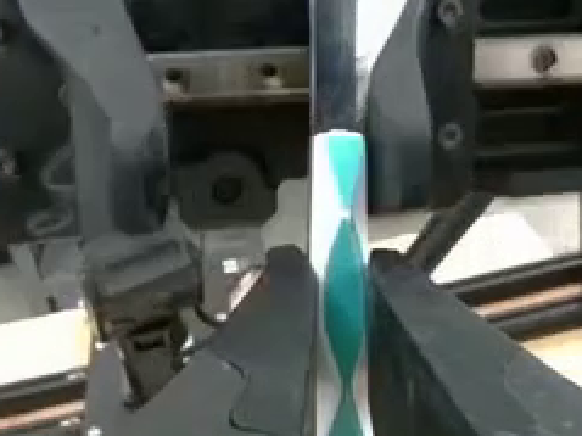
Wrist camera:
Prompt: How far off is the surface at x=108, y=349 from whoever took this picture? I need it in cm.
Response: 67.0

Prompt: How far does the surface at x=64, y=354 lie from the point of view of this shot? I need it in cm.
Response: 70.9

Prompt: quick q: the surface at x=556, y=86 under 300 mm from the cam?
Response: yep

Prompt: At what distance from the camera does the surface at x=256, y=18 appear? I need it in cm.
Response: 16.8

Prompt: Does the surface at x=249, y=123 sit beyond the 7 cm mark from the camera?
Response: yep

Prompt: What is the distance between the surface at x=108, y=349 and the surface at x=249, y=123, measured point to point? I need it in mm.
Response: 534

